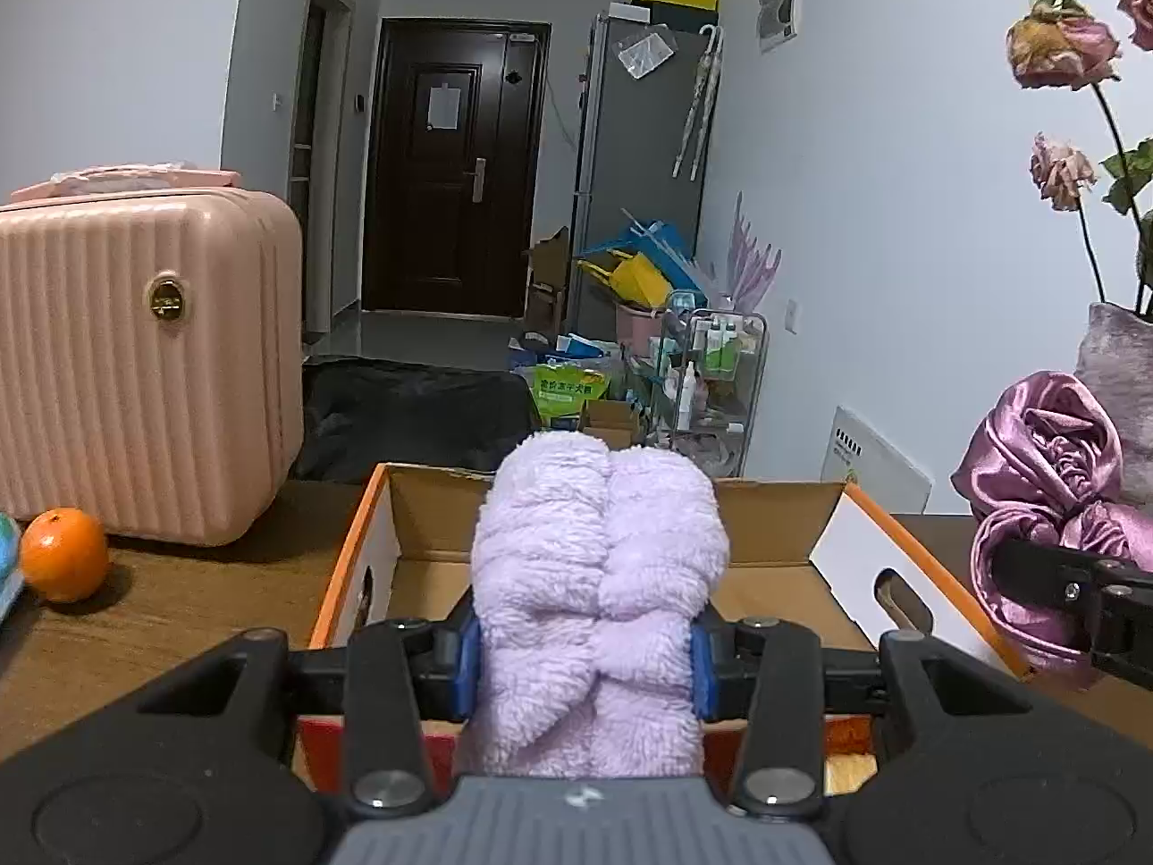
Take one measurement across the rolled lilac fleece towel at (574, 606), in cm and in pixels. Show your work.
Actual size ≈ 4.4 cm
Endpoints: (474, 600), (697, 615)
Size in pixels = √((697 − 474)² + (615 − 600)²) = 224 px
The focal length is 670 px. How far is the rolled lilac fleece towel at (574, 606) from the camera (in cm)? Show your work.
Distance = focal length × actual size ÷ size in pixels = 670 × 4.4 ÷ 224 = 13.2 cm
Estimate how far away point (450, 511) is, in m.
0.434
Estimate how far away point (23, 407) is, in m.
0.340
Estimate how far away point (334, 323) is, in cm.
424.4
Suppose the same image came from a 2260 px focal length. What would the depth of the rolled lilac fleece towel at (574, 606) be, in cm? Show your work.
Distance = focal length × actual size ÷ size in pixels = 2260 × 4.4 ÷ 224 = 44.4 cm
